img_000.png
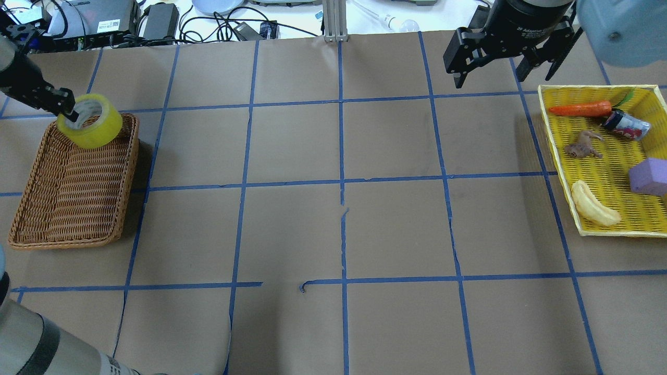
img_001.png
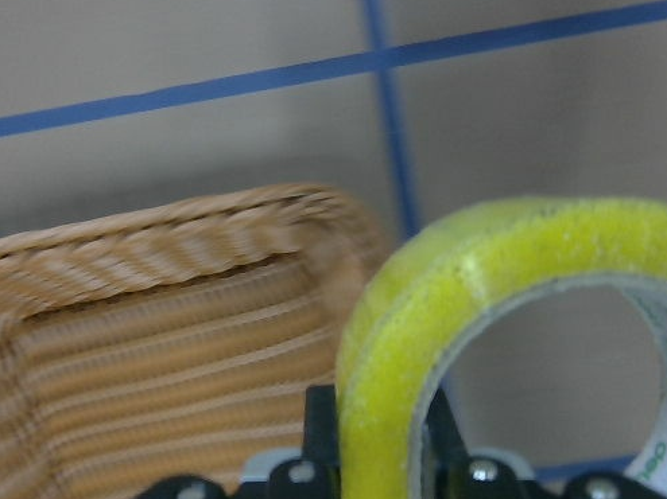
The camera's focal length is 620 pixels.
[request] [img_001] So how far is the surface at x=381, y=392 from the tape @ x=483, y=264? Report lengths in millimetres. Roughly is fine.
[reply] 35
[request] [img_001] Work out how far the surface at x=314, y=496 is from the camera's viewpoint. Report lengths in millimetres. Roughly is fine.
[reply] 104
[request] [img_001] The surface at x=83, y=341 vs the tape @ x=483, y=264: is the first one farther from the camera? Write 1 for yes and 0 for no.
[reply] 1
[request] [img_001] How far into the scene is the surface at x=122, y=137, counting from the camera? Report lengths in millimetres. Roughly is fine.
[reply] 334
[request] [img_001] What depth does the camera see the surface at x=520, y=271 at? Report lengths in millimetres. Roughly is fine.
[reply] 133
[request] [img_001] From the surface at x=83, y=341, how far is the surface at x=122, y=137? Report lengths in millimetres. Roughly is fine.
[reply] 114
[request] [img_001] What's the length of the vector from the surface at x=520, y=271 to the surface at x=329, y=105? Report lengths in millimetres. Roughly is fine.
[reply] 207
